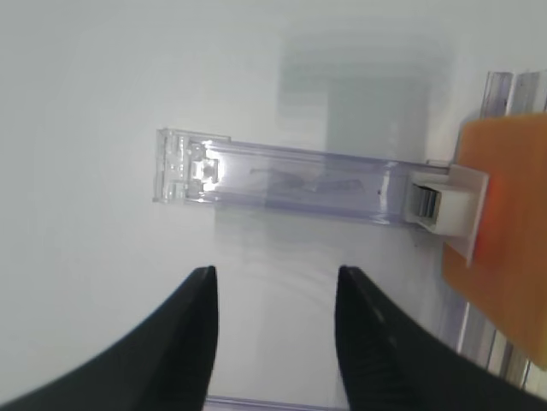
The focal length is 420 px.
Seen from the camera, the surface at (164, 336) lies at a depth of 8 cm.
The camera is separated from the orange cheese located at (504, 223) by 16 cm.
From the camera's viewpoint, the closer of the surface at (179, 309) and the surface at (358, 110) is the surface at (179, 309).
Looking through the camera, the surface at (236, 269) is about 23 cm away.
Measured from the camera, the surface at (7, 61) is 22 cm away.
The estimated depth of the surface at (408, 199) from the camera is 22 cm.
